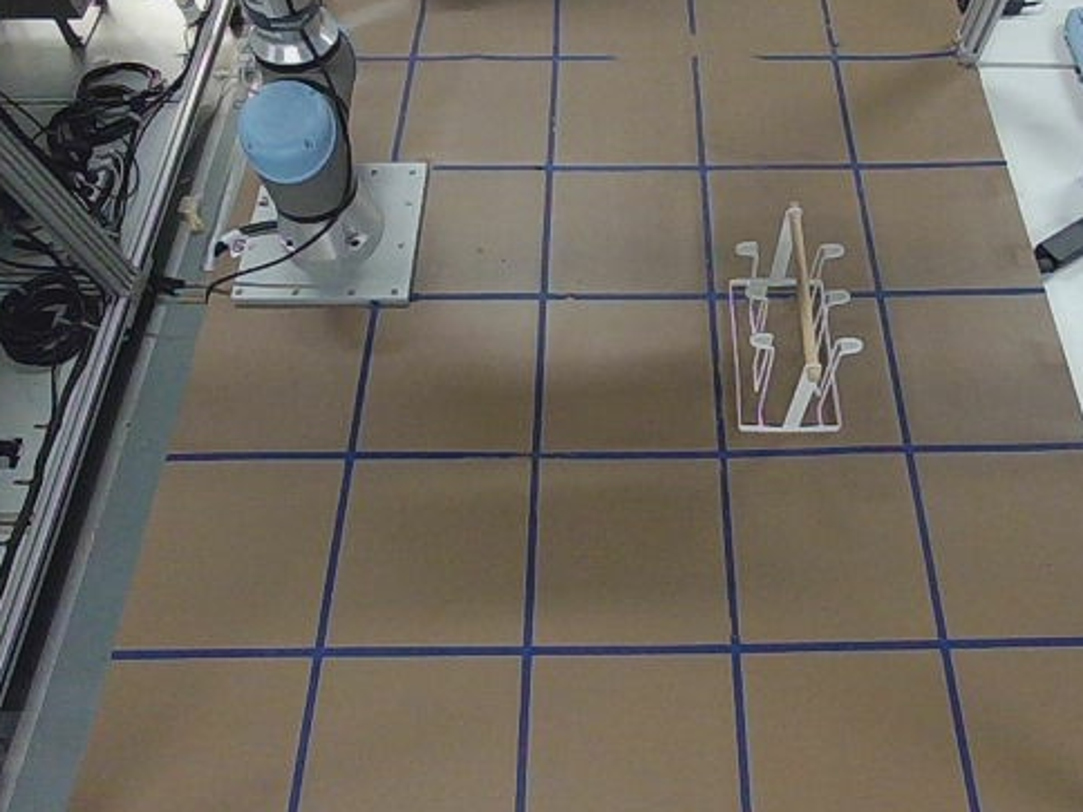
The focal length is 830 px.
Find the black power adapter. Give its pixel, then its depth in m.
(1052, 253), 1.276 m
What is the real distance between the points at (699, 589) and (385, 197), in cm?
72.7
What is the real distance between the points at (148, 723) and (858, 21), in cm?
147.0
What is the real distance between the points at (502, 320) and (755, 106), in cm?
56.6
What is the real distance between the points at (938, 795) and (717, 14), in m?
1.232
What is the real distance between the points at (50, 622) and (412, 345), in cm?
124.5
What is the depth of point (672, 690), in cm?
92.5
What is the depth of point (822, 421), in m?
1.080
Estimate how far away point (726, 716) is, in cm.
90.9
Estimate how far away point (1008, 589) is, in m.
0.974
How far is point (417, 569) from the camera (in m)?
0.994
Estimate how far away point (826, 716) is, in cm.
90.9
